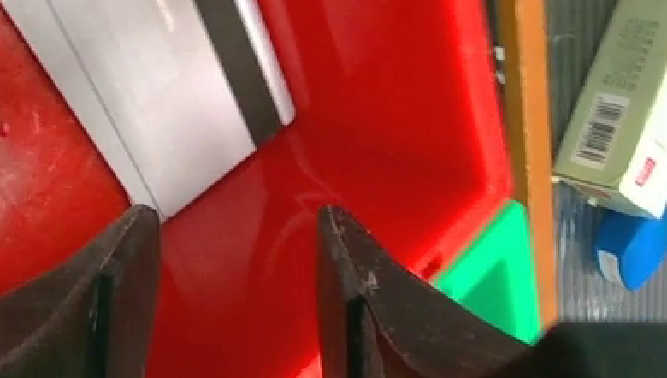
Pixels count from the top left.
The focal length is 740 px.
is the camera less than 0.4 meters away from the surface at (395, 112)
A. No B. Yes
B
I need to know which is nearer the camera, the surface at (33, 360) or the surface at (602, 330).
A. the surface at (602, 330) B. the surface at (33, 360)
A
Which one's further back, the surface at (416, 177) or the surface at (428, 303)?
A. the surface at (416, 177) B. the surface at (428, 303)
A
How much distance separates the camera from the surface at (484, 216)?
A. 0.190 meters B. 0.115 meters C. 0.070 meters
A
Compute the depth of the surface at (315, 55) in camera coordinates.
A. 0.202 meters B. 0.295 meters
A
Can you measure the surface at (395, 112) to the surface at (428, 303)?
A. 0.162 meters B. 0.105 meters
B
